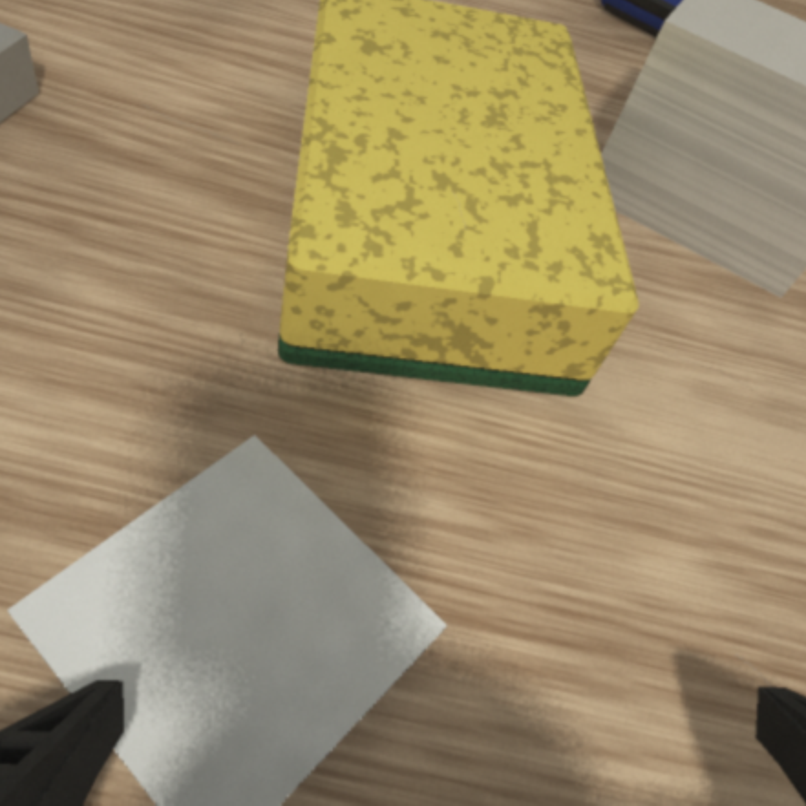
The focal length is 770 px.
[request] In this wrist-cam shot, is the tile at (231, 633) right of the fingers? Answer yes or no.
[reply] No.
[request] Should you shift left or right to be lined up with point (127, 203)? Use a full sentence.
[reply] To reach point (127, 203), the hand has to go left.
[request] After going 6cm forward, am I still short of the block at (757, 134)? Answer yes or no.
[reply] Yes.
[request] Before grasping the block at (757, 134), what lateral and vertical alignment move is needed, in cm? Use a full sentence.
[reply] To line the gripper up with the block at (757, 134), it should move 8.7cm to the right and 10.4cm up.
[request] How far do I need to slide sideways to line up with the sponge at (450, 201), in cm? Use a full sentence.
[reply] Compared with the fingertips, the sponge at (450, 201) sits off to the side by 0.6cm to the right.
